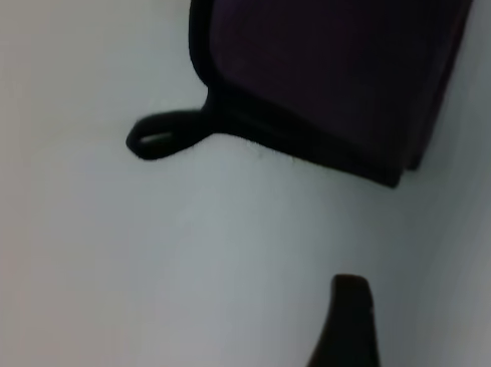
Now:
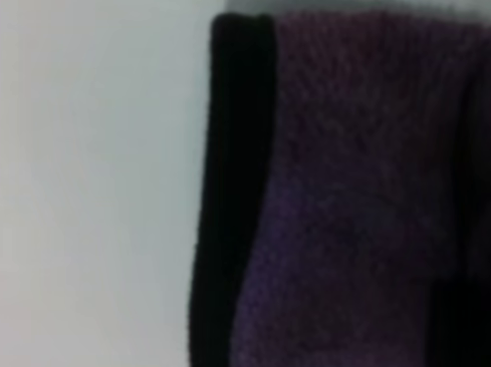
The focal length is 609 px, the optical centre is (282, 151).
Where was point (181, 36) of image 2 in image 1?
out of view
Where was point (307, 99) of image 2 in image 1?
out of view
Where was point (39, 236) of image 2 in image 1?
out of view
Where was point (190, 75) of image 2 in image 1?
out of view
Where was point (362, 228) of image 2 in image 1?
out of view
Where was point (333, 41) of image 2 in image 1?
out of view
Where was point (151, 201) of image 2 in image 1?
out of view
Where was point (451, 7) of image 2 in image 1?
out of view
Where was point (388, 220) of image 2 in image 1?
out of view
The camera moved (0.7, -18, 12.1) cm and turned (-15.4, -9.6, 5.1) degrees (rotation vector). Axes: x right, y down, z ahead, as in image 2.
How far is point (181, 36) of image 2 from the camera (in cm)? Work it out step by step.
Match in image 1: out of view, so can't triangulate
Depth by eye ~ 10.6 cm
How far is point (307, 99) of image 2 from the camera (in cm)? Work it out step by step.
Match in image 1: out of view, so can't triangulate
Depth by eye ~ 10.2 cm
